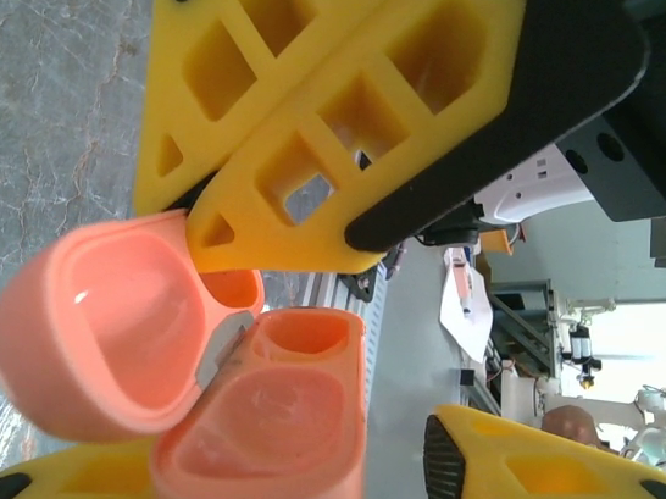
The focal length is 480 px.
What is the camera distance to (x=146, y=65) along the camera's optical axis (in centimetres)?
28.2

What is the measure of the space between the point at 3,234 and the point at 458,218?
36.2 centimetres

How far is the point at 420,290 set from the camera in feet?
2.335

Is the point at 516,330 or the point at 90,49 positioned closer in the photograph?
the point at 90,49

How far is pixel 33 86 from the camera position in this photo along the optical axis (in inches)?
8.69

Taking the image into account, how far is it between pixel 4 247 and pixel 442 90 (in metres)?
0.208

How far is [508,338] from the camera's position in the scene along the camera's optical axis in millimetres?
3641

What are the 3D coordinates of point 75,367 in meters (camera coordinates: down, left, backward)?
(0.010, 0.021, -0.039)

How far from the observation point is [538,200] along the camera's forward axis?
406 millimetres

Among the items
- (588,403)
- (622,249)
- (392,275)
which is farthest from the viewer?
(622,249)

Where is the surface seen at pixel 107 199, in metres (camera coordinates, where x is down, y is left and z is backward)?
(-0.027, 0.119, -0.252)

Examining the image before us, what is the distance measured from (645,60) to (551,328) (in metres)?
3.516

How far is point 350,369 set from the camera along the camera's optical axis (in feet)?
0.233

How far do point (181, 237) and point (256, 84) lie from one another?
0.93 inches

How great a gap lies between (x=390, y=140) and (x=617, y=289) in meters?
3.800

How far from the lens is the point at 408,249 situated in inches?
26.70

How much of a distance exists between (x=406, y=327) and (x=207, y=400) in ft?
1.991

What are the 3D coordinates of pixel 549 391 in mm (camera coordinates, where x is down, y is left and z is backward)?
(322, -493, -1093)

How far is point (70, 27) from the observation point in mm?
240

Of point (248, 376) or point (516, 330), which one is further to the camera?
point (516, 330)

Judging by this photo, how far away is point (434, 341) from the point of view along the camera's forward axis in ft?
2.507

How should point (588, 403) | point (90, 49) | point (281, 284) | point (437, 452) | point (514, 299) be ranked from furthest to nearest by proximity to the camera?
point (514, 299) → point (588, 403) → point (281, 284) → point (90, 49) → point (437, 452)

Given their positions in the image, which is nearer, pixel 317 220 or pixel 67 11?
pixel 317 220
